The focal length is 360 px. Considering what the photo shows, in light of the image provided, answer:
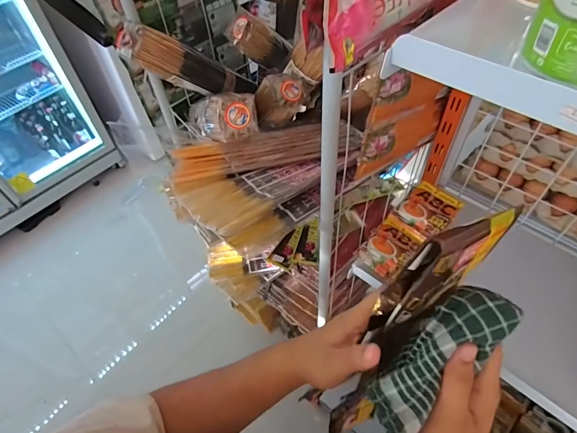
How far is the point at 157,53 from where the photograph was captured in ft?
2.046

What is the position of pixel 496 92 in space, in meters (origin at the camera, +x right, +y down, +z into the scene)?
(0.178, -0.106, 0.307)

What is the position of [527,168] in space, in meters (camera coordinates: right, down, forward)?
(0.432, -0.088, 0.648)

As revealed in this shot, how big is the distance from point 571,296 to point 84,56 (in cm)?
206.0

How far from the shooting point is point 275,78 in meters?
0.616

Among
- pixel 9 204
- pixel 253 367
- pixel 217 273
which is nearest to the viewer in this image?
pixel 253 367

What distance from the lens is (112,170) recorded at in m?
2.062

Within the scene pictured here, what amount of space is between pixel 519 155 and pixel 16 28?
219.0cm

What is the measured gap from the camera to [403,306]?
273mm

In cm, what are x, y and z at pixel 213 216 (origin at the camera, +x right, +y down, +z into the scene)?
(-10.9, -0.1, 53.2)

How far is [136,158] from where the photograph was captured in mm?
2117

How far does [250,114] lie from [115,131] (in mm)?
1734

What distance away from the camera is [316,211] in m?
0.578

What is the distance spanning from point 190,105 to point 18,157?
62.63 inches

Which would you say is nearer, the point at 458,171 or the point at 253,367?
the point at 253,367

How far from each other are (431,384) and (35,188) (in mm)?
2037

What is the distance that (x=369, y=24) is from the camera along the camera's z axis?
35.1cm

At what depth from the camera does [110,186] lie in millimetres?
2098

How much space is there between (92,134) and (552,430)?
2.189 metres

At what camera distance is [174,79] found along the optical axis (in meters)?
0.672

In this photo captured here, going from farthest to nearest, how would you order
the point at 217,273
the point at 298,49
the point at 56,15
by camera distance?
the point at 56,15 → the point at 217,273 → the point at 298,49

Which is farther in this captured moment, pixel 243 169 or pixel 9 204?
pixel 9 204

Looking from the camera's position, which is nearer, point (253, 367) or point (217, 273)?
point (253, 367)
